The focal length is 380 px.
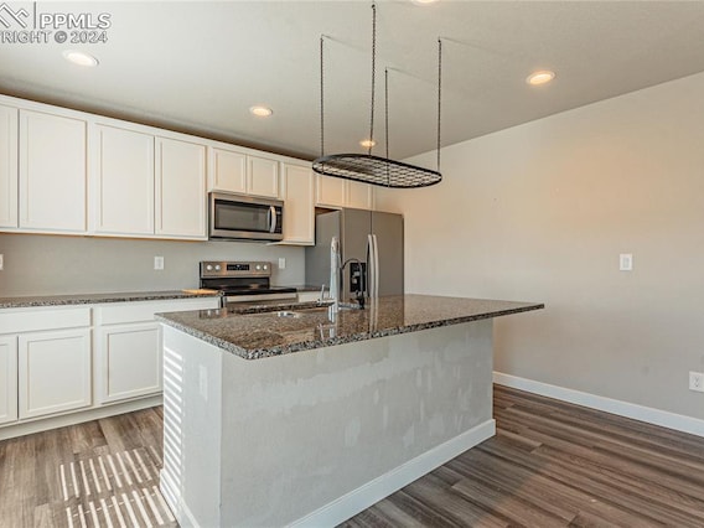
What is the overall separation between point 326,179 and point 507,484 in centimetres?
346

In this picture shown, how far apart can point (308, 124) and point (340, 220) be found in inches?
42.1

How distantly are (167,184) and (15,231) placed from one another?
1110 mm

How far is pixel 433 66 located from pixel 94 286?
320 cm

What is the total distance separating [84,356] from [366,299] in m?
2.07

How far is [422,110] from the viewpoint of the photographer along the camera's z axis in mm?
3248

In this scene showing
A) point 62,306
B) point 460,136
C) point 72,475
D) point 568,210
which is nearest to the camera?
point 72,475

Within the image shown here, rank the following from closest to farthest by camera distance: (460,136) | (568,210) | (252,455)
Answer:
(252,455), (568,210), (460,136)

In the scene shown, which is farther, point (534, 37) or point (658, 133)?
point (658, 133)

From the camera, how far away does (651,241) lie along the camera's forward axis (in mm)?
2834

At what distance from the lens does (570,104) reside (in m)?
3.15

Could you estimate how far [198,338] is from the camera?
4.94 ft

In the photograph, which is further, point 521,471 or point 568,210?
point 568,210

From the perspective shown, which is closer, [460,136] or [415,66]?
[415,66]

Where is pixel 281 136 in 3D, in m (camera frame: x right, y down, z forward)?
(-0.70, -1.28, 3.87)

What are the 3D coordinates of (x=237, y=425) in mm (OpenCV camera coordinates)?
(-431, 609, 1448)

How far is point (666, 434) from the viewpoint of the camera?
2.65 metres

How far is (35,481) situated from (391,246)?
143 inches

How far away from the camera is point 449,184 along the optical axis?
4.25 meters

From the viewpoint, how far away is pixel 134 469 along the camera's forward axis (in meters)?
2.19

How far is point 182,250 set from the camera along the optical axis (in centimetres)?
376

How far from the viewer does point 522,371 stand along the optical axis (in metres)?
3.62

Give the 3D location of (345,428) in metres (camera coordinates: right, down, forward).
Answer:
(-0.03, 0.77, 1.81)
